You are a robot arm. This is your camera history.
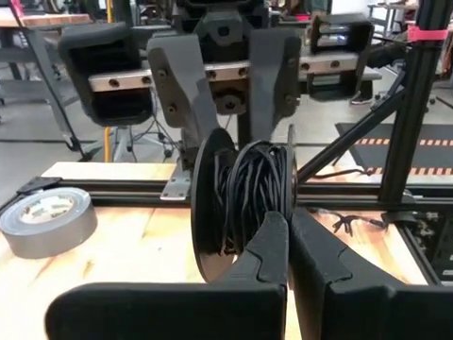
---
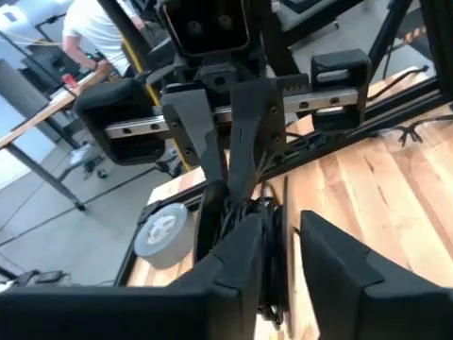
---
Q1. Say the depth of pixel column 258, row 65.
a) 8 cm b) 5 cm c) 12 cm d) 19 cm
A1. d) 19 cm

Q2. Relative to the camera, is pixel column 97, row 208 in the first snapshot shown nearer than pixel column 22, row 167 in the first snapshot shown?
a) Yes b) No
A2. a) Yes

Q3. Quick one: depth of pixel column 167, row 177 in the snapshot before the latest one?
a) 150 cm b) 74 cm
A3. b) 74 cm

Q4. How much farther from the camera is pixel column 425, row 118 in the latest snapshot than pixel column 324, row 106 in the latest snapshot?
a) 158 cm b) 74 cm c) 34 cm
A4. c) 34 cm

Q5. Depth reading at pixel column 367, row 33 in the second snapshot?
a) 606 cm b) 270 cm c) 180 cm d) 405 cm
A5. b) 270 cm

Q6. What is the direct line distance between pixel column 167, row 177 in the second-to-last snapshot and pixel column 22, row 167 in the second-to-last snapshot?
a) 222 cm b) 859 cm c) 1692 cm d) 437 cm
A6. a) 222 cm

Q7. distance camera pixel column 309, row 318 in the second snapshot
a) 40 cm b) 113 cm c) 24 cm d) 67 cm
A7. a) 40 cm

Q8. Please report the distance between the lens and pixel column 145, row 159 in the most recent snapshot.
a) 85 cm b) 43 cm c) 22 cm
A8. c) 22 cm

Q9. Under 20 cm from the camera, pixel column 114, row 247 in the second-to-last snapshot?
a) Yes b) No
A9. b) No

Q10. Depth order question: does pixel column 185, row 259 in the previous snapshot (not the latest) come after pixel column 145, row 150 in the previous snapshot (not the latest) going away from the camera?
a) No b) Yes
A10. a) No

